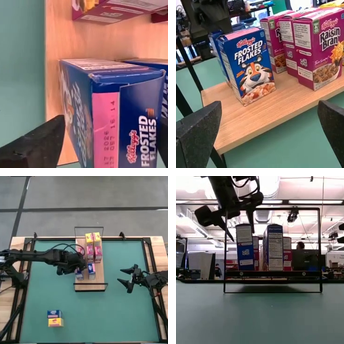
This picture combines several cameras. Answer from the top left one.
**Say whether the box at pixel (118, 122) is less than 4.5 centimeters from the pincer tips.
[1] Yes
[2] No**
[1] Yes

